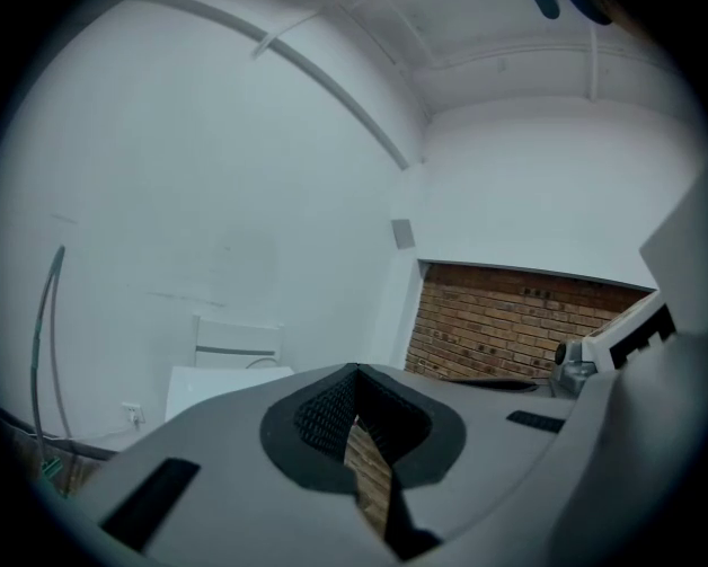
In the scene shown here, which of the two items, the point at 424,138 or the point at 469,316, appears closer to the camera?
the point at 469,316

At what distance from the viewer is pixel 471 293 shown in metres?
1.012

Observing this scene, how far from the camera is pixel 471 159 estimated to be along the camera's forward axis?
96.1 cm

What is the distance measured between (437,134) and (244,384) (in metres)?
2.174

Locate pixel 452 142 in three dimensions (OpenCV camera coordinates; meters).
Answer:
(0.835, -1.197, 1.077)

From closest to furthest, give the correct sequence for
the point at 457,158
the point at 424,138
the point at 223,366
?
the point at 223,366
the point at 457,158
the point at 424,138

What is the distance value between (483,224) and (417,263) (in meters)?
0.512

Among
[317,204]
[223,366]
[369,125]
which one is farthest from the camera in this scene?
[369,125]

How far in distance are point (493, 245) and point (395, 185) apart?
773mm

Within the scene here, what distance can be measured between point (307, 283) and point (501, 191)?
4.299 feet

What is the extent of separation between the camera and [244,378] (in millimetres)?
490

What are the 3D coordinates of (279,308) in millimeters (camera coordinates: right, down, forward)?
(-315, 105, 681)

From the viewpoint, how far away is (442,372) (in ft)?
3.378

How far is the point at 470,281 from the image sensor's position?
1033 millimetres

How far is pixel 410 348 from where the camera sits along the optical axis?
123.0 cm

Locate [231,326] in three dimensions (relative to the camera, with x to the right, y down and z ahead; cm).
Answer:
(-45.0, 15.9, 54.1)

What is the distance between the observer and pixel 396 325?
112.5cm

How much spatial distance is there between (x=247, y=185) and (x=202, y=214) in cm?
19.3

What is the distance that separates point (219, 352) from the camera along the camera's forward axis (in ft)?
1.671

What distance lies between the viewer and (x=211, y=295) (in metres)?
0.495

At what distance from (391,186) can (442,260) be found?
62.8 centimetres

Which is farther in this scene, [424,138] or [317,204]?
[424,138]

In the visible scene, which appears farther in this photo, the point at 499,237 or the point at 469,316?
the point at 469,316
